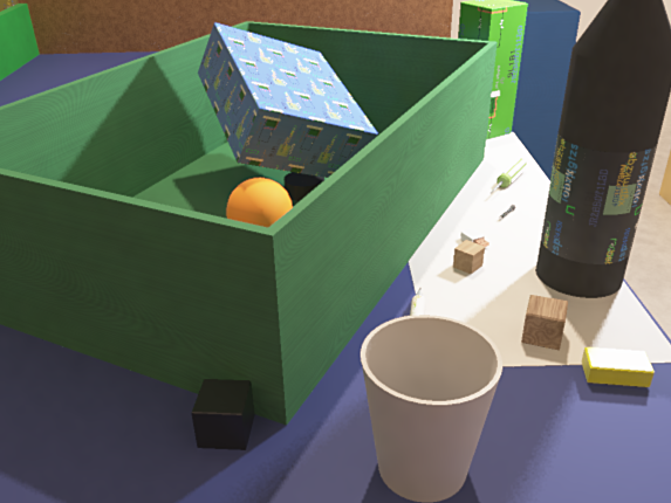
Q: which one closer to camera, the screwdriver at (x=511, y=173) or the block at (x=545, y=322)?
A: the block
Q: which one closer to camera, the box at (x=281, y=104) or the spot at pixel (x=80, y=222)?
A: the spot at pixel (x=80, y=222)
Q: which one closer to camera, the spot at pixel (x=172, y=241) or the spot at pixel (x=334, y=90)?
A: the spot at pixel (x=172, y=241)
